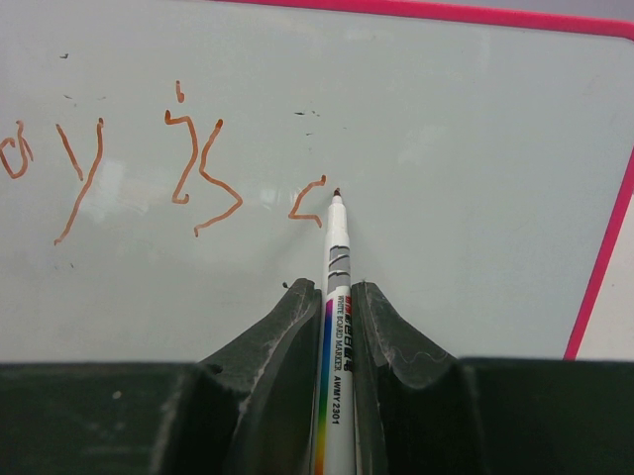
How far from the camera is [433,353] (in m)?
0.081

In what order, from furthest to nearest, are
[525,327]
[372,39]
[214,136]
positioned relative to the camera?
1. [525,327]
2. [214,136]
3. [372,39]

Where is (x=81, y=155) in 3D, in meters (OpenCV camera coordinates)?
(-0.110, -0.038, 0.207)

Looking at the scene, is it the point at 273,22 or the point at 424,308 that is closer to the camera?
the point at 273,22

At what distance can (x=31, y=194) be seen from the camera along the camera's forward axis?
0.710 feet

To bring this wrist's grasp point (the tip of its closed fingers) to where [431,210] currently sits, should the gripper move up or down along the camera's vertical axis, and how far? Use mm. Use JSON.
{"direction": "up", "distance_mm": 31}

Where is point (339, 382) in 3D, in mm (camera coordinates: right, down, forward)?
(6, 37, 110)

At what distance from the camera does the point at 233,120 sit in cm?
19.7

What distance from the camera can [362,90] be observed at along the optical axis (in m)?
0.188

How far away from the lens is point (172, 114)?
0.647ft

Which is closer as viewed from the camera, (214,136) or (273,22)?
(273,22)

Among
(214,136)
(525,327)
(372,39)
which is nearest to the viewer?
(372,39)

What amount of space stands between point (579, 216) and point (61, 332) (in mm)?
278

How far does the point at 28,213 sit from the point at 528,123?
0.243 metres

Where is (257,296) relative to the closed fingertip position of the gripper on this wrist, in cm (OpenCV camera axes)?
(-3.8, 1.3, 8.0)

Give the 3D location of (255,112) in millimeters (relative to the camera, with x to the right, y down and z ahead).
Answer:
(-27, -56, 195)

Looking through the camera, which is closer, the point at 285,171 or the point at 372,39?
the point at 372,39

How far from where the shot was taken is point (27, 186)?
215 millimetres

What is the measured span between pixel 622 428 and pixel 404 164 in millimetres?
178

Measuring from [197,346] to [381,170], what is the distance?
0.140 m

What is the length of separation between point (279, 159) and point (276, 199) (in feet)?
0.064

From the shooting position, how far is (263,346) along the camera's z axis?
8.6cm

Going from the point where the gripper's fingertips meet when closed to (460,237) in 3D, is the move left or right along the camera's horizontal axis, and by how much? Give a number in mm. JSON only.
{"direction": "right", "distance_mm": 65}

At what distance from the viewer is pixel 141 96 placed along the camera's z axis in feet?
0.641

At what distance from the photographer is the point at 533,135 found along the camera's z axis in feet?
0.619

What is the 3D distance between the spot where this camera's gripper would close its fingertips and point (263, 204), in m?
0.077

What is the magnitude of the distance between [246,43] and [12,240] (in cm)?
15.6
